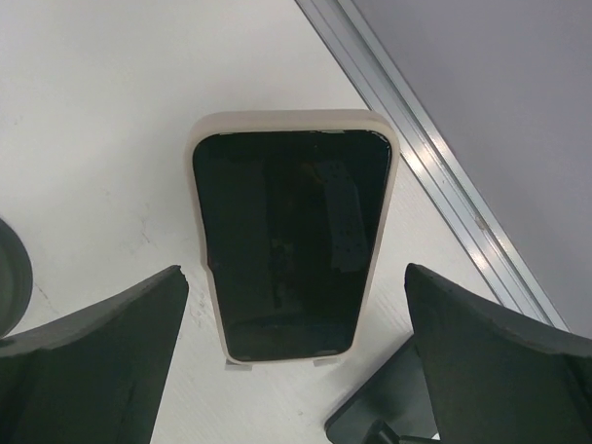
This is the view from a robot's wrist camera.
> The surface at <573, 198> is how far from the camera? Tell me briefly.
Close to 0.247 metres.
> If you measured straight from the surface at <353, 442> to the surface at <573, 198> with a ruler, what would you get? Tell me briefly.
Estimated: 0.244 metres.
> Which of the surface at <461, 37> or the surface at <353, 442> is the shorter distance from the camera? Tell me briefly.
The surface at <461, 37>, I think.
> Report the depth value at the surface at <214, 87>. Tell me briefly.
0.287 metres or so.
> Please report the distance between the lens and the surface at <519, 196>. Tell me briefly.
About 0.296 metres from the camera.
